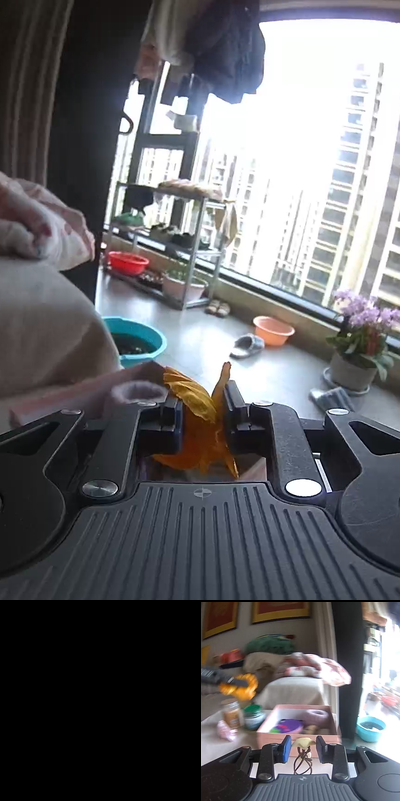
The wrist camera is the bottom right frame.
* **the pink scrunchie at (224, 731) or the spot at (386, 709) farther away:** spot at (386, 709)
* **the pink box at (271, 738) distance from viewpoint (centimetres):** 29.2
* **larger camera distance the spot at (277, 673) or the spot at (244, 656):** spot at (244, 656)
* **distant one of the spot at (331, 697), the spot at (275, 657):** spot at (275, 657)
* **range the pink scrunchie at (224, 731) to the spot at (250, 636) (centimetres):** 132.8
